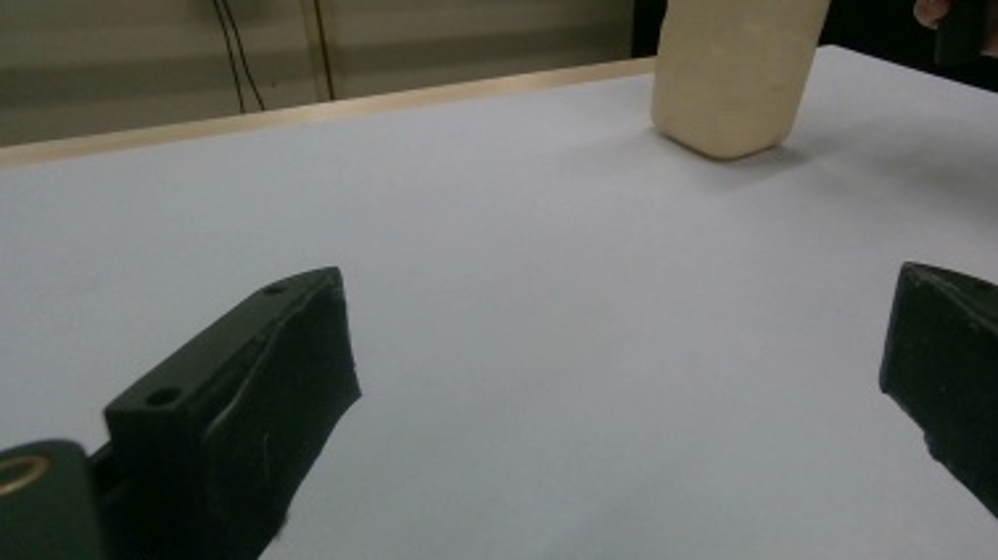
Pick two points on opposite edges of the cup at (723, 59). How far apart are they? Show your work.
Physical size ≈ 9.5 cm
Endpoints: (660, 46), (805, 76)
Apparent size = √((805 − 660)² + (76 − 46)²) = 148 px
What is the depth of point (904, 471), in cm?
19.0
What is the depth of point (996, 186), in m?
0.378
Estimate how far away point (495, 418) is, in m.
0.198
